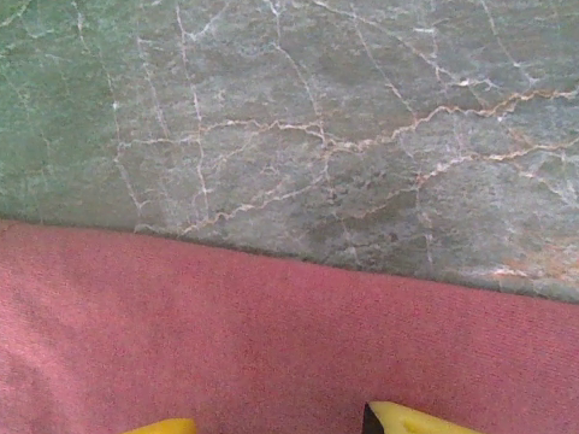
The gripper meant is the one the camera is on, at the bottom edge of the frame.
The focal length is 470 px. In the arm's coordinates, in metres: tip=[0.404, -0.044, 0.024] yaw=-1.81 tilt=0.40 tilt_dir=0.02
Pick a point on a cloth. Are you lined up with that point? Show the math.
Cloth: at (54, 339)
Spot straight below the gripper: (283, 407)
Gap right in the image ~ -0.051 m
Gap up in the image ~ 0.015 m
Image right, in the arm's axes = (cos(yaw), sin(yaw)) = (cos(-1.81), sin(-1.81)) = (-0.237, -0.972)
Image up, in the arm's axes = (-sin(yaw), cos(yaw)) = (0.972, -0.237)
Move = gap right * image right + gap up * image up = -0.051 * (-0.237, -0.972) + 0.015 * (0.972, -0.237) = (0.027, 0.046) m
New position = tip + move = (0.404, -0.044) + (0.027, 0.046) = (0.431, 0.002) m
Distance to move = sqrt(0.027**2 + 0.046**2) = 0.053 m
Lined up (within 0.02 m)? 0.053 >= 0.02, so no
